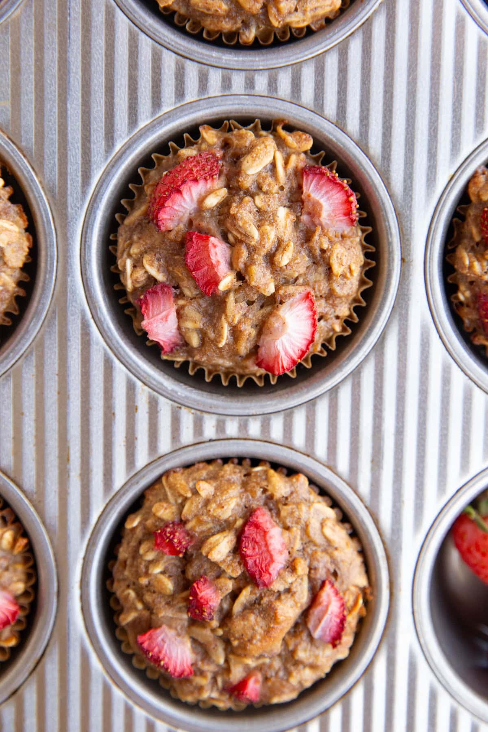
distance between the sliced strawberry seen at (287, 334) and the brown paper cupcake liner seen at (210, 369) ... 1 in.
